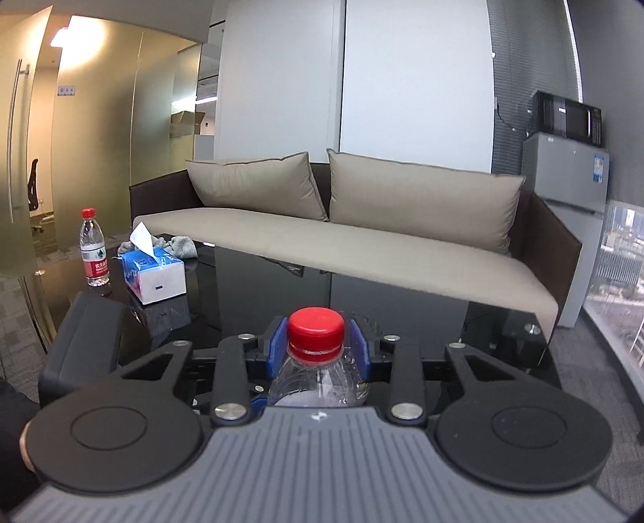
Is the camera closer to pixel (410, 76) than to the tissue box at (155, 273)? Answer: No
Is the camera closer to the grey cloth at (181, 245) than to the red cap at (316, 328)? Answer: No
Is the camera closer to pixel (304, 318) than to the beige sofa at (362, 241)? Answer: Yes
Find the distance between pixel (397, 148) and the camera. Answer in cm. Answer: Maybe 170.7 cm.
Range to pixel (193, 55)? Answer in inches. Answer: The depth is 125.7 in.
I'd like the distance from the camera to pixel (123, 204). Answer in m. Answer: Approximately 3.058 m.
